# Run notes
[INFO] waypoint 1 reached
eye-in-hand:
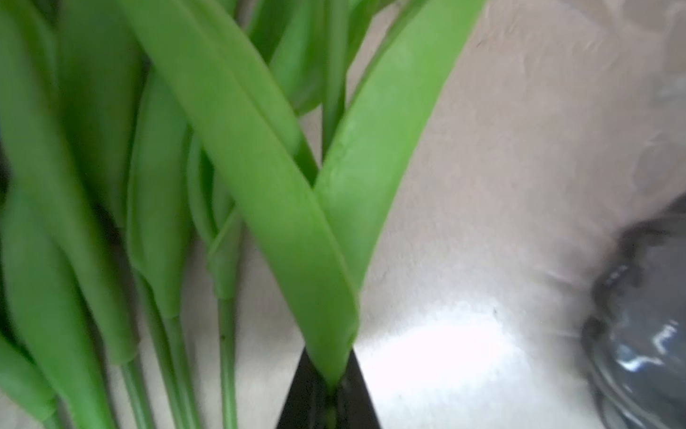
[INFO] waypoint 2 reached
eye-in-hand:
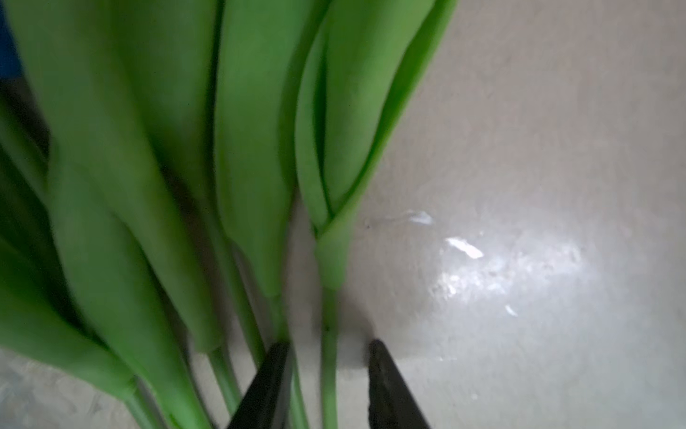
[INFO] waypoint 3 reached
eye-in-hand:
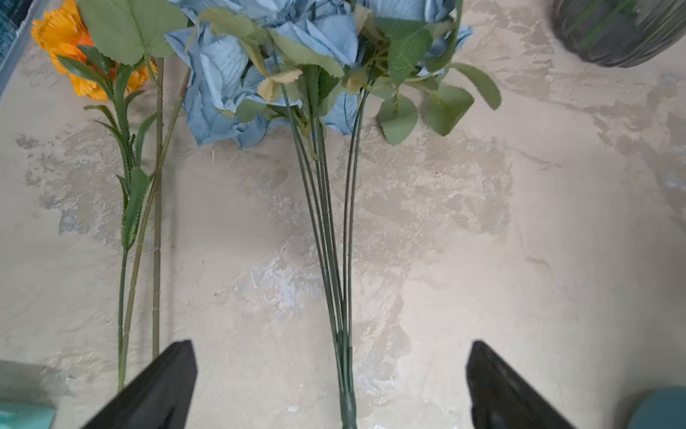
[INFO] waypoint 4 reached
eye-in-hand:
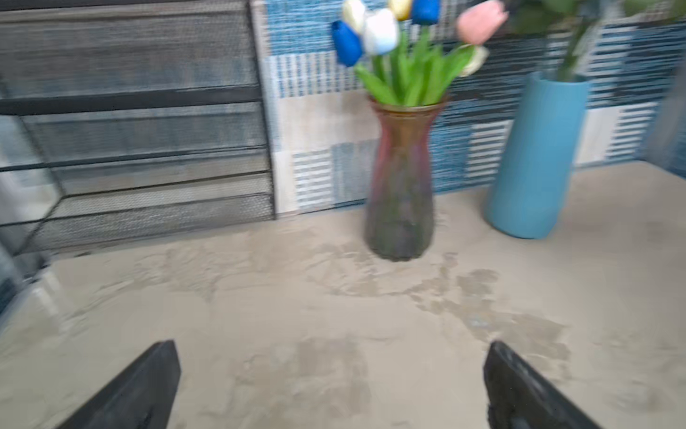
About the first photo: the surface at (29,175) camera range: 7.7 centimetres.
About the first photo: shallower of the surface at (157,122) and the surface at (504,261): The surface at (157,122).
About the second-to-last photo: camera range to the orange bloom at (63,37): 20.8 centimetres.
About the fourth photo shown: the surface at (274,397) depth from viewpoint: 33.1 centimetres.
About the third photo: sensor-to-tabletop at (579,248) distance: 25.7 centimetres.
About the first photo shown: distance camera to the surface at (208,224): 9.7 centimetres.
